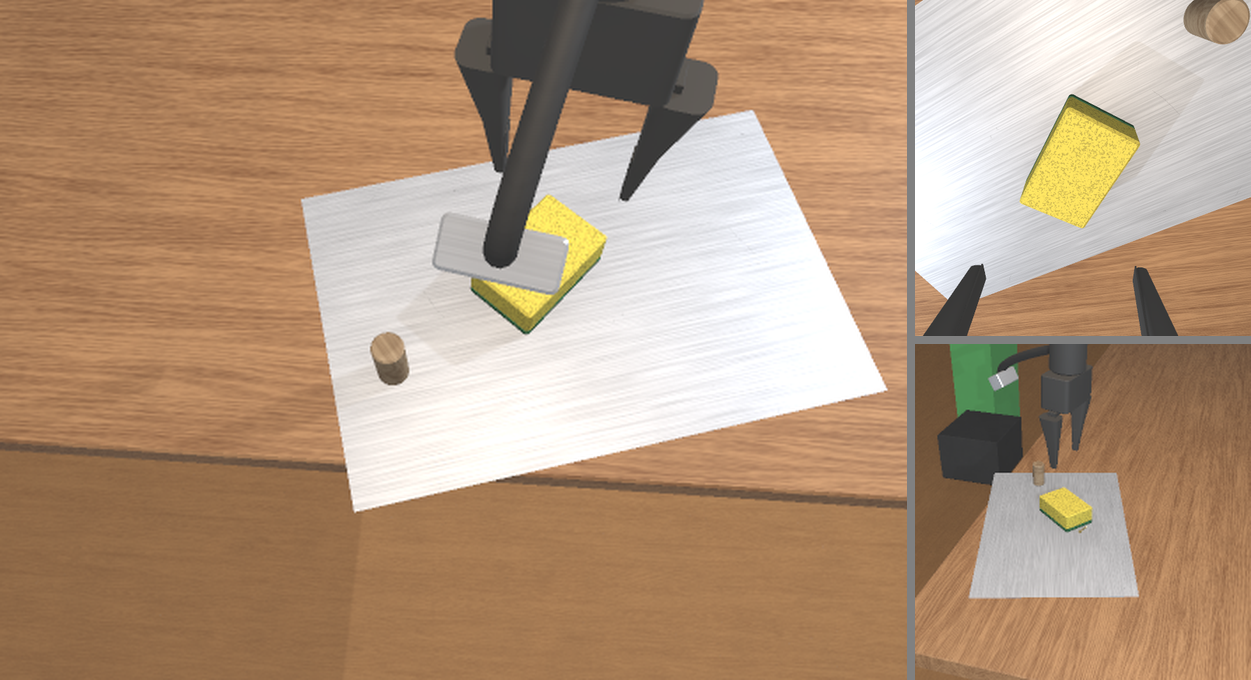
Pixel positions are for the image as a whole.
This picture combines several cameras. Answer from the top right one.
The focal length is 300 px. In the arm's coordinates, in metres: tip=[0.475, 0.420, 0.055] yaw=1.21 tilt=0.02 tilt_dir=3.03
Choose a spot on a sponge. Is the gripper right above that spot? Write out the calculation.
Sponge: at (1079, 162)
Where the gripper would land: (1068, 176)
Error right in the picture ≈ 0.008 m
Error up in the picture ≈ 0.012 m
Picture right, in the arm's axes = (cos(yaw), sin(yaw)) = (cos(1.21), sin(1.21)) = (0.353, 0.936)
Picture up, in the arm's axes = (-sin(yaw), cos(yaw)) = (-0.936, 0.353)
Move = error right × picture right + error up × picture up = 0.008 × (0.353, 0.936) + 0.012 × (-0.936, 0.353) = (-0.008, 0.012) m
Target = tip + move = (0.475, 0.420) + (-0.008, 0.012) = (0.467, 0.432) m
Length of the move = √((-0.008)² + 0.012²) = 0.014 m
Lined up (within 0.02 m)? 0.014 < 0.02, so yes
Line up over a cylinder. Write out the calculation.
Cylinder: at (1217, 19)
Where the gripper would land: (1068, 176)
Error right in the picture ≈ 0.079 m
Error up in the picture ≈ 0.105 m
Picture right, in the arm's axes = (cos(yaw), sin(yaw)) = (cos(1.21), sin(1.21)) = (0.353, 0.936)
Picture up, in the arm's axes = (-sin(yaw), cos(yaw)) = (-0.936, 0.353)
Move = error right × picture right + error up × picture up = 0.079 × (0.353, 0.936) + 0.105 × (-0.936, 0.353) = (-0.070, 0.111) m
Target = tip + move = (0.475, 0.420) + (-0.070, 0.111) = (0.405, 0.531) m
Length of the move = √((-0.070)² + 0.111²) = 0.131 m
Lined up already (within 0.02 m)? 0.131 ≥ 0.02, so no
